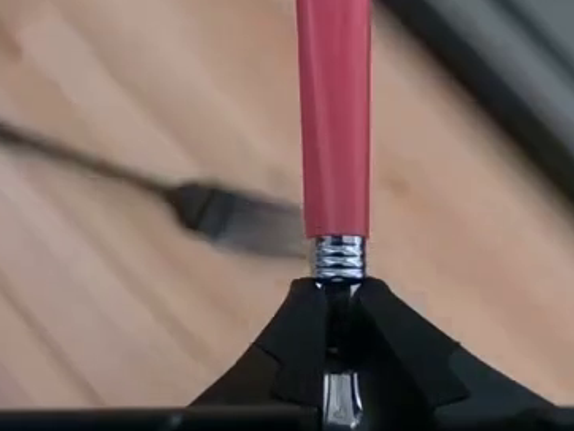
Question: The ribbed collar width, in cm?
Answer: 1.0

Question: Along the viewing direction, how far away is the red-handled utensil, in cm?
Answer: 10.6

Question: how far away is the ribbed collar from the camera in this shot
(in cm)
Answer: 10.0

